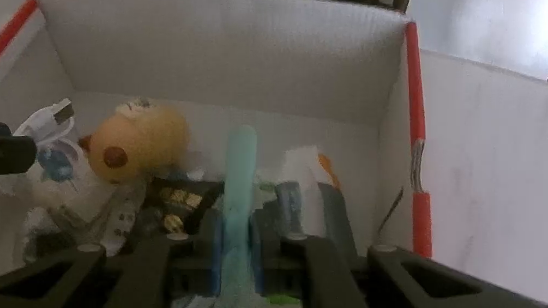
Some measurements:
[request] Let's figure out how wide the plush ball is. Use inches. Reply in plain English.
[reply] Looks like 1.9 inches.
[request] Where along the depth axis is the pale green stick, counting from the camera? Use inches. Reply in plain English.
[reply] I'd estimate 5.7 inches.
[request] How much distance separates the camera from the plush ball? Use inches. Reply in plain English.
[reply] I'd estimate 9.0 inches.
